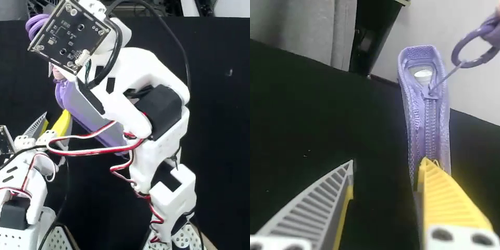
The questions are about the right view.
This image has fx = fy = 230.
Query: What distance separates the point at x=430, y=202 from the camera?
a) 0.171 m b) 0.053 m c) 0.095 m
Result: c) 0.095 m
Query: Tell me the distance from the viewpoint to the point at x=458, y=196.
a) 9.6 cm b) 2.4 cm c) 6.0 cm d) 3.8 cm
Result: a) 9.6 cm
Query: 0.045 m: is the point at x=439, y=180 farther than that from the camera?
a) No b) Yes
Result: b) Yes
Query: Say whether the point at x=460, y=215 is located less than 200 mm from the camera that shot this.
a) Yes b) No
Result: a) Yes
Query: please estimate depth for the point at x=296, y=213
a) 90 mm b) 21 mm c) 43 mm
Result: a) 90 mm
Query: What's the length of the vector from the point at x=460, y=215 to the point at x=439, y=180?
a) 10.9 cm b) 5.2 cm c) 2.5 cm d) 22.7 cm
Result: c) 2.5 cm
